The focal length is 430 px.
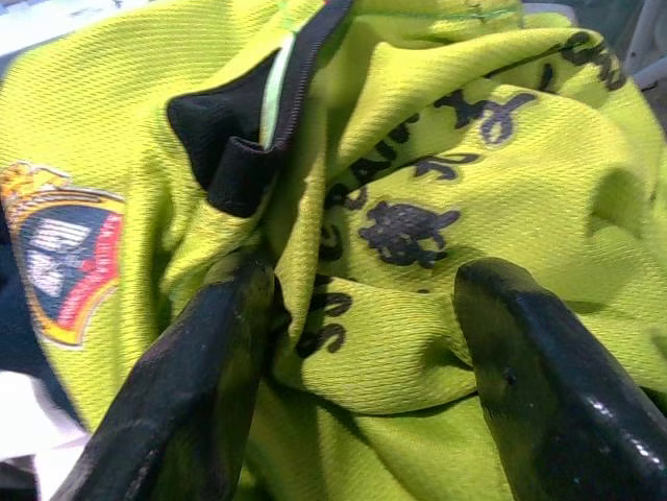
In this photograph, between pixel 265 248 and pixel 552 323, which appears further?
pixel 265 248

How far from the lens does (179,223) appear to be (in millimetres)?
97

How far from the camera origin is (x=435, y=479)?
3.36 inches

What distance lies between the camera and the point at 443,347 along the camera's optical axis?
9.4cm

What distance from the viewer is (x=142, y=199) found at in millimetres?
94

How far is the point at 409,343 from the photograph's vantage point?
0.297 feet

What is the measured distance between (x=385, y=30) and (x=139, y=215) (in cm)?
7.9

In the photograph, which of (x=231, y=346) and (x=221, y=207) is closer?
(x=231, y=346)

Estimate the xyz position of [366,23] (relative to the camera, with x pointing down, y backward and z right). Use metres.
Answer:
(-0.059, -0.108, 0.007)

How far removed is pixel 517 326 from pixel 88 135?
110 mm

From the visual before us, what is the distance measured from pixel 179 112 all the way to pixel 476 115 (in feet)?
0.248

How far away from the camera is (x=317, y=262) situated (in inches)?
4.15

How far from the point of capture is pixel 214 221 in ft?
0.306

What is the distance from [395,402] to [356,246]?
0.124ft

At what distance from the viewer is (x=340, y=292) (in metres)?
0.100

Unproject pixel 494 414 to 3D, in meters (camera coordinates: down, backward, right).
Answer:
(0.031, -0.079, 0.030)

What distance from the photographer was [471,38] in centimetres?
12.2

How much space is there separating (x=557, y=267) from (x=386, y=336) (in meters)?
0.044

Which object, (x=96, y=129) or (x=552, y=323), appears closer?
(x=552, y=323)

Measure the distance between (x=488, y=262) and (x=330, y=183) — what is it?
4.4 cm

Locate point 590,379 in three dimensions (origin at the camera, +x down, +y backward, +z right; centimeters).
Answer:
(1.8, -6.0, 3.6)
